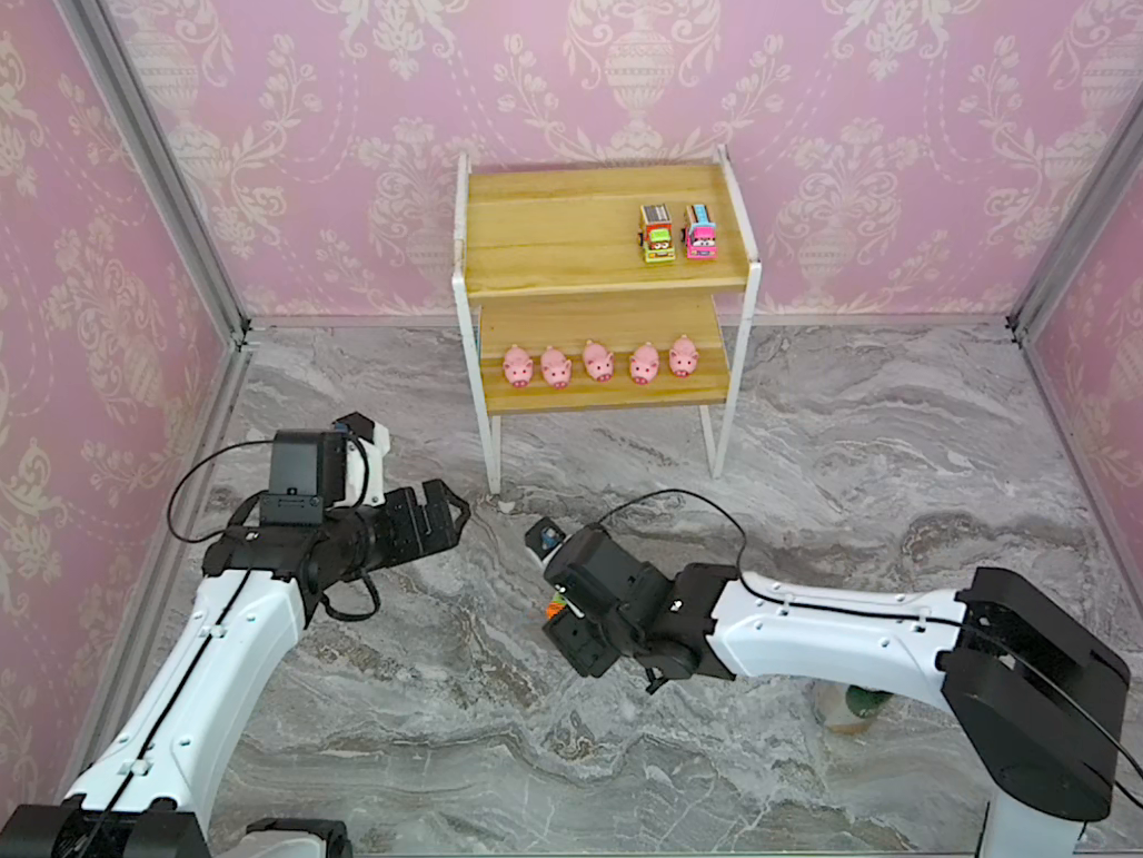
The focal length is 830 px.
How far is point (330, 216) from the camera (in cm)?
112.9
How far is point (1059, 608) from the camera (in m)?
0.502
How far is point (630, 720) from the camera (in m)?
0.867
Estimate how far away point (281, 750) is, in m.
0.851
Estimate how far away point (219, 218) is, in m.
1.140
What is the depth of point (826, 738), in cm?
85.4
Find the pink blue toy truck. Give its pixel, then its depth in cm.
(699, 237), 81.0 cm
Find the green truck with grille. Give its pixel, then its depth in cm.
(656, 234), 81.0 cm
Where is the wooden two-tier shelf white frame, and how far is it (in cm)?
(596, 283), 81.2 cm
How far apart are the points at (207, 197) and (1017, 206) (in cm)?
109.4
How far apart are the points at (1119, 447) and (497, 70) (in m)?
0.924
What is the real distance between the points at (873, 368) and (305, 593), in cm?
87.4
